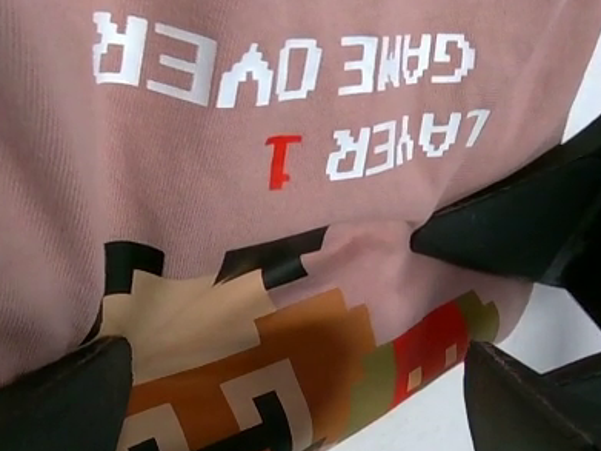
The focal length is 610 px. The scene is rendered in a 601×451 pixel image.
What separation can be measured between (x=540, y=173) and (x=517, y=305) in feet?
0.181

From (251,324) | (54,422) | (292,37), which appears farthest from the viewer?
(251,324)

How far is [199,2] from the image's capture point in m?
0.115

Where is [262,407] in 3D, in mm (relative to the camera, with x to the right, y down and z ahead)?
(-10, 48, 157)

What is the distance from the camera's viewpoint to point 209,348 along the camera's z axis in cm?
15.4

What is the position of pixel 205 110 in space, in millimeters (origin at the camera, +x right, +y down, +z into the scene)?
(-19, -22, 122)

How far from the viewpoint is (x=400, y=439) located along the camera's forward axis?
258mm

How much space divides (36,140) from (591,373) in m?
0.132

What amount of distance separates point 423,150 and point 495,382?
0.257ft

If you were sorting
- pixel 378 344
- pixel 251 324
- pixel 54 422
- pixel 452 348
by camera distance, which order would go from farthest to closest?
pixel 452 348
pixel 378 344
pixel 251 324
pixel 54 422

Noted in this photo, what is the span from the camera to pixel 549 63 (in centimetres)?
20.7

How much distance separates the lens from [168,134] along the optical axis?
4.73 inches

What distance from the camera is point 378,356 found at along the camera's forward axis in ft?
0.595

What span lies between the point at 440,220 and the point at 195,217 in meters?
0.104

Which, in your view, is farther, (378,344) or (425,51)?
(378,344)

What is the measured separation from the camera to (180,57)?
116 mm

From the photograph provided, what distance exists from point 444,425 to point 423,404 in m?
0.028

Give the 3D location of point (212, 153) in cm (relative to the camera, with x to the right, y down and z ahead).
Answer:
(-1.8, -1.5, 12.7)

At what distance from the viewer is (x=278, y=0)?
125mm

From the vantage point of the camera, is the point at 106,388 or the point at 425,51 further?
the point at 425,51

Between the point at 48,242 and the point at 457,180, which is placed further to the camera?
the point at 457,180

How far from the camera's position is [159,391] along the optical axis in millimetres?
146

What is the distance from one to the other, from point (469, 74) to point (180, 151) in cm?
9.5
